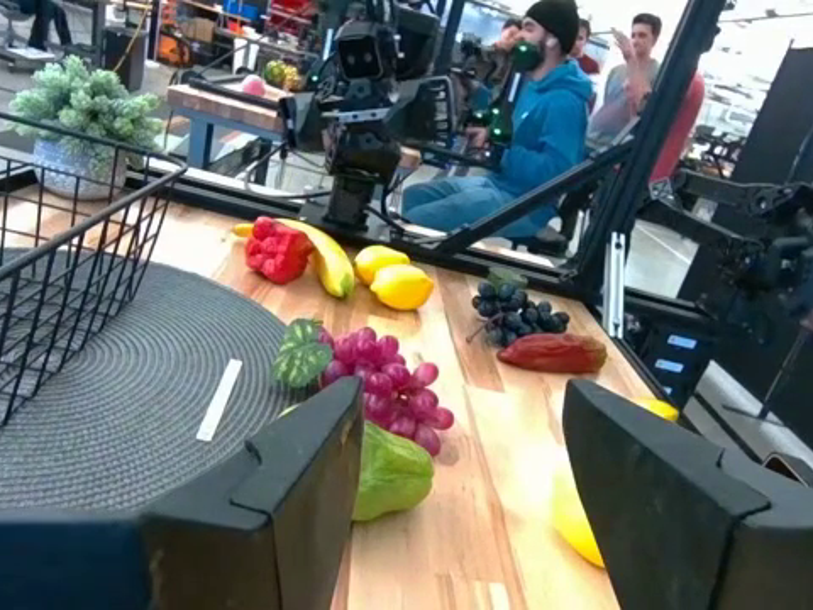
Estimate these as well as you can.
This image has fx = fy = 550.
Input: will need to grip the red pepper at (278, 244), how wide is it
A) 6.7 centimeters B) 3.8 centimeters C) 2.1 centimeters D) 1.2 centimeters
Output: A
